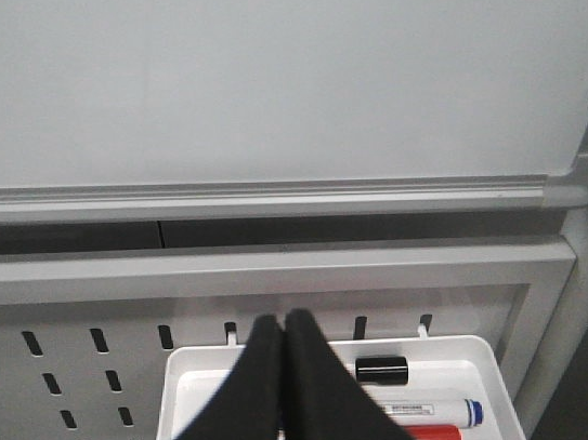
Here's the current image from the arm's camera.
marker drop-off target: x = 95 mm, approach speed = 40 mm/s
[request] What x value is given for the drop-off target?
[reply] 95 mm
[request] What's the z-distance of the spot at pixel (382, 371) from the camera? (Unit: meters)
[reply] 0.334 metres.
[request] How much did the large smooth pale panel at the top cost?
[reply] I can't tell its price from the photo.
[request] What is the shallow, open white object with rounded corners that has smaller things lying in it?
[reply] It is a white tray or bin.
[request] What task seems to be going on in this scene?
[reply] The gripper seems to be reaching toward a container of markers, perhaps to pick one up or put one in.
